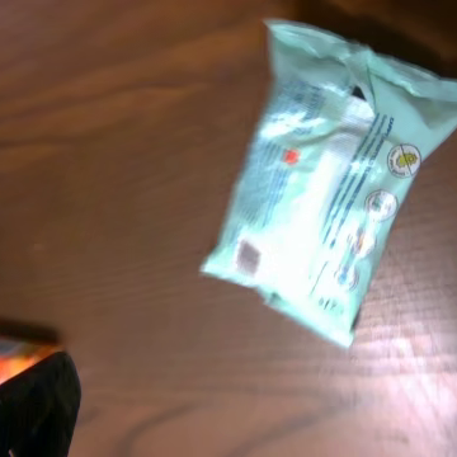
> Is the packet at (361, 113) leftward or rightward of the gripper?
right
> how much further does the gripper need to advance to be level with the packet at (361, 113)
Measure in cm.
9.1 centimeters
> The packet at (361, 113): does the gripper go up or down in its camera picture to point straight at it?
up
